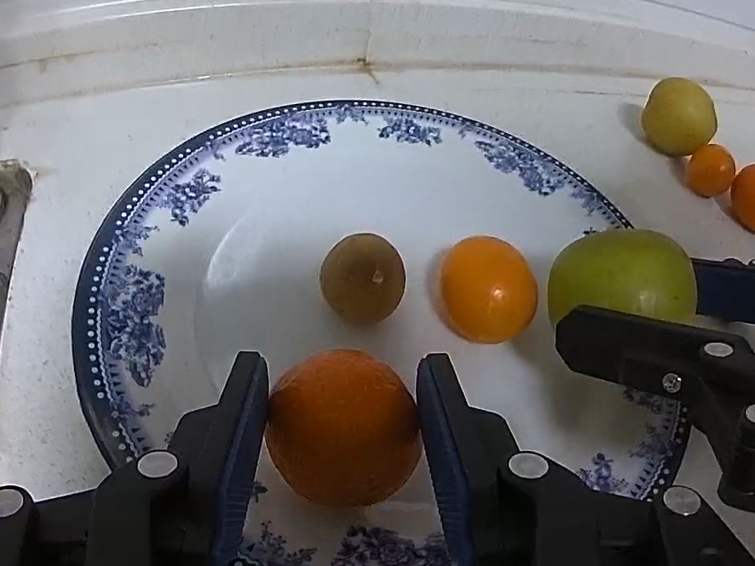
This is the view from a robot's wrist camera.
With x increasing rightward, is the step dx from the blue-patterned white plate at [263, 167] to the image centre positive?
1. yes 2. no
1
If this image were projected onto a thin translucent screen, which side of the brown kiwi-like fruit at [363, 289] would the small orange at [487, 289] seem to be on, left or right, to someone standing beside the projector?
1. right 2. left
1
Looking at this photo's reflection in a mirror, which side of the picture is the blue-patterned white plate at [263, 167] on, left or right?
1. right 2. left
1
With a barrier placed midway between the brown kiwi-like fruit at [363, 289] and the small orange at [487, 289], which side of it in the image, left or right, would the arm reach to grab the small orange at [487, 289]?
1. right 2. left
1
